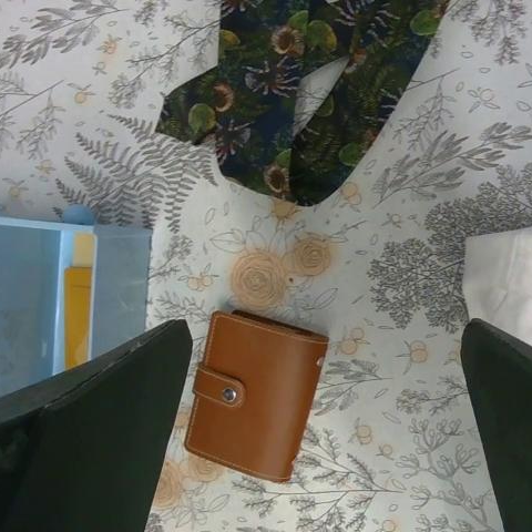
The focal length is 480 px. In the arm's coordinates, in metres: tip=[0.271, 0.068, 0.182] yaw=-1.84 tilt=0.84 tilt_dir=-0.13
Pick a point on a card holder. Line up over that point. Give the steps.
Card holder: at (257, 394)
Going straight down, the gripper lands at: (368, 287)
Error right in the image ≈ -0.073 m
Error up in the image ≈ -0.071 m
Image right, in the arm's axes = (cos(yaw), sin(yaw)) = (cos(-1.84), sin(-1.84)) = (-0.266, -0.964)
Image up, in the arm's axes = (-sin(yaw), cos(yaw)) = (0.964, -0.266)
Move = error right * image right + error up * image up = -0.073 * (-0.266, -0.964) + (-0.071) * (0.964, -0.266) = (-0.049, 0.089) m
Goal = tip + move = (0.271, 0.068) + (-0.049, 0.089) = (0.222, 0.157) m
Distance to move = sqrt((-0.049)^2 + 0.089^2) = 0.102 m
Lined up before the move (within 0.02 m)? 0.102 >= 0.02, so no
